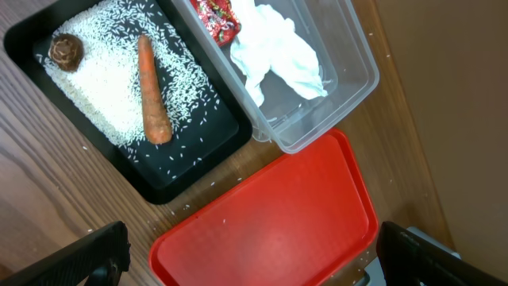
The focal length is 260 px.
**Question:** Which way should the end effector shift to line up with the white napkin at (268, 48), left or right? Reply in plain English.
**Answer:** Relative to the gripper, the white napkin at (268, 48) is on the right.

**Question:** The carrot stick at (155, 120): left or right of the hand? Reply in plain English.
**Answer:** In the photo, the carrot stick at (155, 120) is found to the left of the gripper.

**Question:** What's the horizontal offset of the black tray at (226, 132) from the tool tip in this view? Reply in plain English.
**Answer:** The left-right offset of the black tray at (226, 132) with respect to the end effector is 4.6 cm to the left.

**Question:** Advance the TCP 20 cm along its approach direction: would it remain short of the white napkin at (268, 48)?
**Answer:** yes

